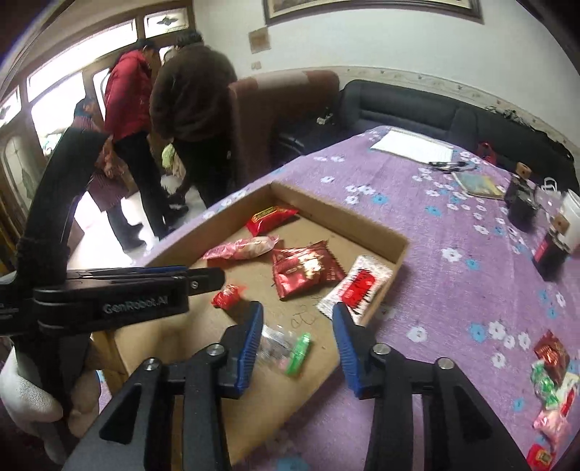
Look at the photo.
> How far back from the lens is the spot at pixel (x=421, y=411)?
0.122 m
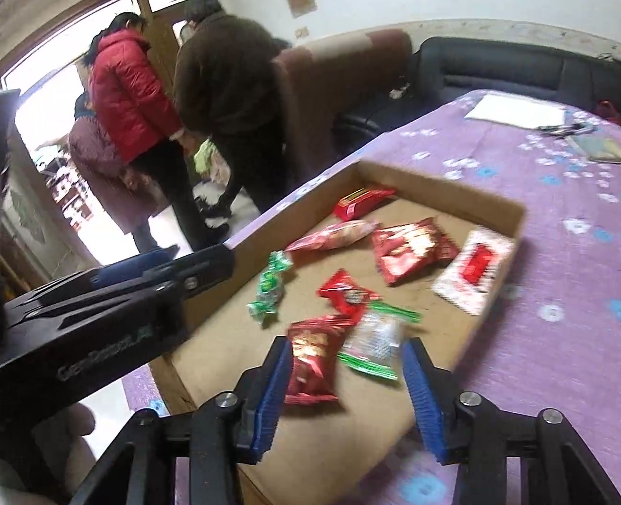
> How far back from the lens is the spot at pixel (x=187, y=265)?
0.113 m
